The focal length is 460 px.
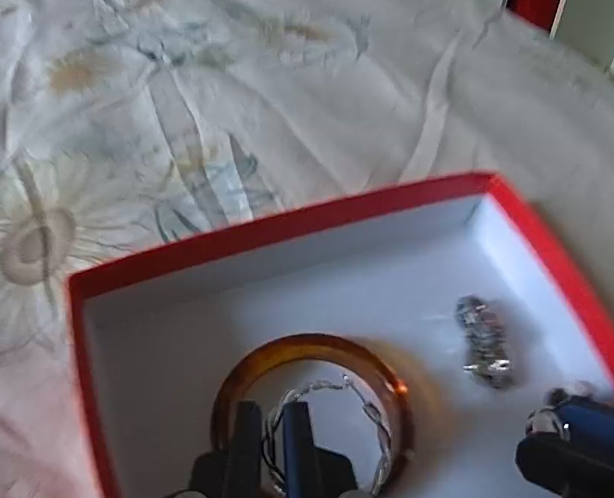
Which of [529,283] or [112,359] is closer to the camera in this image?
[112,359]

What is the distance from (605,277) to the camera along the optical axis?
218mm

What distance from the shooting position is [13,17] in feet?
1.500

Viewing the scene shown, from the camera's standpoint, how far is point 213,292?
0.620 ft

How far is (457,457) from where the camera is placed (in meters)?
0.162

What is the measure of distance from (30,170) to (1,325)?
11.8cm

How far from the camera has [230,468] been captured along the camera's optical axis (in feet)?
0.279

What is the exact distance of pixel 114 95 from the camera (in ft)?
1.006

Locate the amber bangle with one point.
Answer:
(315, 412)

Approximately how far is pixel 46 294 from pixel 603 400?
0.271 meters

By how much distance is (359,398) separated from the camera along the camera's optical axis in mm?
173

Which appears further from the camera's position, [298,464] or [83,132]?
[83,132]

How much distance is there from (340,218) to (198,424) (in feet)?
0.333

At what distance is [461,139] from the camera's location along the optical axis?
273mm

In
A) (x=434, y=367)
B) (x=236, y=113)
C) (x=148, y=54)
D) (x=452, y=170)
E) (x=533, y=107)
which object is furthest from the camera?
(x=148, y=54)

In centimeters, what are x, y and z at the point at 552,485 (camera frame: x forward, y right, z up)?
(11.3, 7.9, -7.2)

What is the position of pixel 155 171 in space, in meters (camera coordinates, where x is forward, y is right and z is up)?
(0.246, -0.085, 0.045)

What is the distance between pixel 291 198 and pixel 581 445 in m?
0.175
